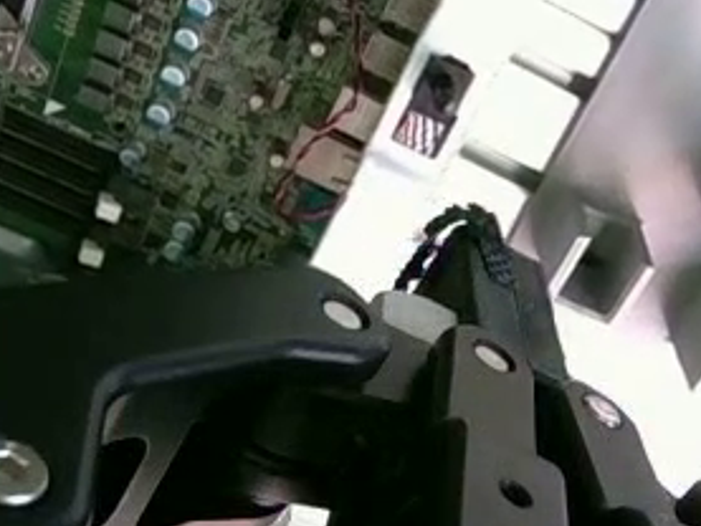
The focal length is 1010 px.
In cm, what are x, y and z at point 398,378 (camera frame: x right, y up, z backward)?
(0.6, -1.4, -11.8)

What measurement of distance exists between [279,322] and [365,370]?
0.012m

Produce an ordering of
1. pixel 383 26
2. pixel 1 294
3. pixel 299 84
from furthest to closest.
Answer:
1. pixel 299 84
2. pixel 383 26
3. pixel 1 294

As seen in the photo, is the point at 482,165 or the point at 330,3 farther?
the point at 482,165

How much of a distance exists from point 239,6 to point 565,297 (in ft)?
0.489

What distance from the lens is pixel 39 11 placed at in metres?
0.349

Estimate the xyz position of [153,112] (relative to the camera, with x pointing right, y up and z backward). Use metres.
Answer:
(-0.067, 0.051, -0.353)

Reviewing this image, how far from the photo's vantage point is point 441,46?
19.2cm

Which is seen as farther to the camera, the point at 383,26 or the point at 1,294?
the point at 383,26

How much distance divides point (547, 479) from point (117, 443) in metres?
0.043

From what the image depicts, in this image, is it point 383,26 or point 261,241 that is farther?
point 261,241

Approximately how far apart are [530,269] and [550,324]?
18 millimetres

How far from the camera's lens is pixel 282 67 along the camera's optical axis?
0.351 metres

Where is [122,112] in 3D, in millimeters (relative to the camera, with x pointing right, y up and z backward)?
(-79, 52, -362)

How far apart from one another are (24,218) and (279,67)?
4.52 inches

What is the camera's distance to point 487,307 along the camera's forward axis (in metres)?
0.146

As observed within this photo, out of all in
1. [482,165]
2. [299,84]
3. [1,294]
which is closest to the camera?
[1,294]

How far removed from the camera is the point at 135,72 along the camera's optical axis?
35.5 centimetres

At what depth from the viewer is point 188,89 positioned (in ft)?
1.169

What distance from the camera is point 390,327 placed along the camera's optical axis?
0.427 ft

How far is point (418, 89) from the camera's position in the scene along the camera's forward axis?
195 mm

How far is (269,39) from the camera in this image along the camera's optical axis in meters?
0.347

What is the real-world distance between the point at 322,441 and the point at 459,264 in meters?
0.057
